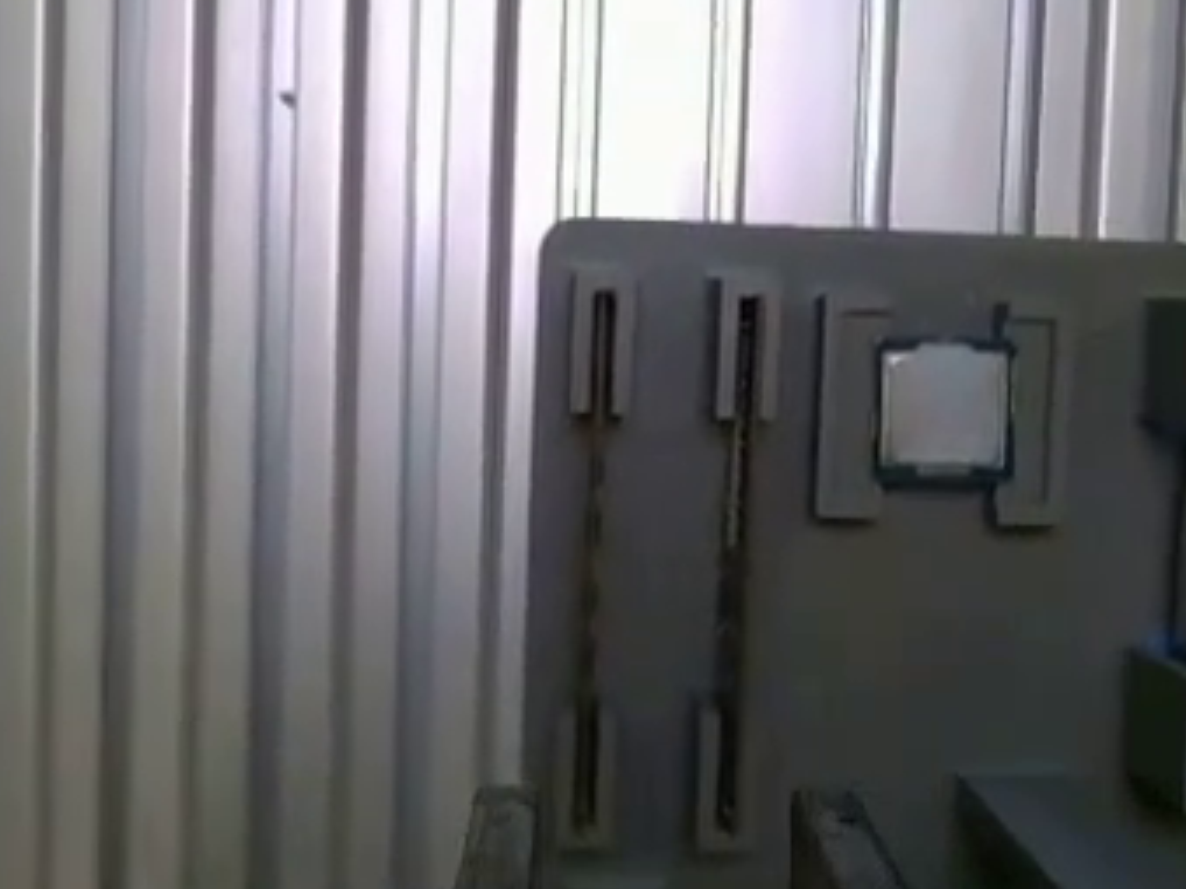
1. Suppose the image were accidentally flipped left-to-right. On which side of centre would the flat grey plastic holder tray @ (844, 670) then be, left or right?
left
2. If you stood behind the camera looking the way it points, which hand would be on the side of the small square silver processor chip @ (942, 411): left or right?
right
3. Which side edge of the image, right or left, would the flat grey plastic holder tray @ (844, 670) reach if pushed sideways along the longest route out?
left
